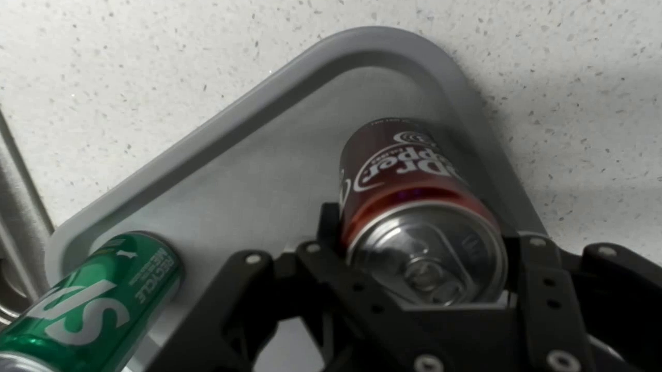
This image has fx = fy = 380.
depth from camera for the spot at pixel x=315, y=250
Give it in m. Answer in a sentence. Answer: The distance from the camera to the spot at pixel x=315, y=250 is 0.12 m.
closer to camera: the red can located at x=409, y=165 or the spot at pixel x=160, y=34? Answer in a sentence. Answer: Of the red can located at x=409, y=165 and the spot at pixel x=160, y=34, nearest the camera position is the red can located at x=409, y=165.
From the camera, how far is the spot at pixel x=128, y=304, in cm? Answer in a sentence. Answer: The range from the camera to the spot at pixel x=128, y=304 is 21 cm.
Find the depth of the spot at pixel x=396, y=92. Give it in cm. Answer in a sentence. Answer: The camera is separated from the spot at pixel x=396, y=92 by 21 cm.
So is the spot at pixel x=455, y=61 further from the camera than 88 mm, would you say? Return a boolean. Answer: true
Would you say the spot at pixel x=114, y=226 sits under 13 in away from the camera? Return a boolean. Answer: true
